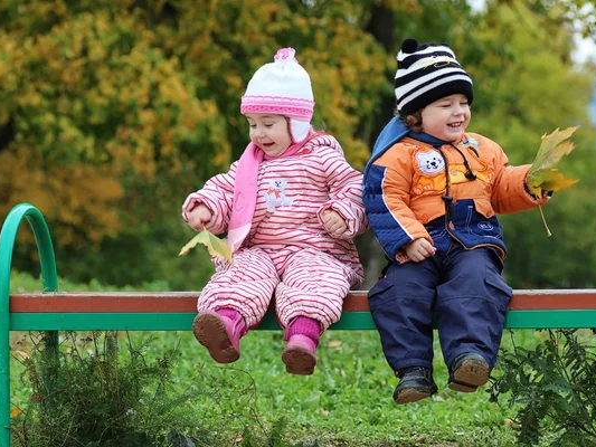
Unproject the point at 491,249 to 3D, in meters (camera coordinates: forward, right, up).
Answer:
(7.14, 0.68, -0.09)

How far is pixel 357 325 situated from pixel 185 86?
15.6 metres

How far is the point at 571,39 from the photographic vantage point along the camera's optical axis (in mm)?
36416

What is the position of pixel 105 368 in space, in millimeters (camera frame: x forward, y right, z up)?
(7467, -710, -535)

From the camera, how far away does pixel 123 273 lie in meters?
44.6

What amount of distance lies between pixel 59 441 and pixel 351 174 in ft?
4.85

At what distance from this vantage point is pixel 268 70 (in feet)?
25.0

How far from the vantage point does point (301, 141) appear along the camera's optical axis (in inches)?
308

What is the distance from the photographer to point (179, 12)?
25.2 metres

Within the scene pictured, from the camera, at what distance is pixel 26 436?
7.09 metres

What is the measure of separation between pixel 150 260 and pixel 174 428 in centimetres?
3719

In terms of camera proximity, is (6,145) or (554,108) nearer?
(6,145)

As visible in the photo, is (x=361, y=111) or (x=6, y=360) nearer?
(x=6, y=360)

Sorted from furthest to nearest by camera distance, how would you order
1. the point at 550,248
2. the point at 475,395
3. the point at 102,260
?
the point at 550,248, the point at 102,260, the point at 475,395

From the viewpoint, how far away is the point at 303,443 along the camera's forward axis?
26.0ft

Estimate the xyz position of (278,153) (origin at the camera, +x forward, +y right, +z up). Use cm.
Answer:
(784, -7, 27)

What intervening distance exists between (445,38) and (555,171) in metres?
21.1

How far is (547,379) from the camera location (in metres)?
7.14

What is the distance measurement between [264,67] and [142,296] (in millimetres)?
1204

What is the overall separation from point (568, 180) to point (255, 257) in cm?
126

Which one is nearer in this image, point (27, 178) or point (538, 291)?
point (538, 291)

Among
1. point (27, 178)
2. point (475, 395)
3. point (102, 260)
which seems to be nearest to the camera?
point (475, 395)

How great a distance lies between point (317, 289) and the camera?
6.87m
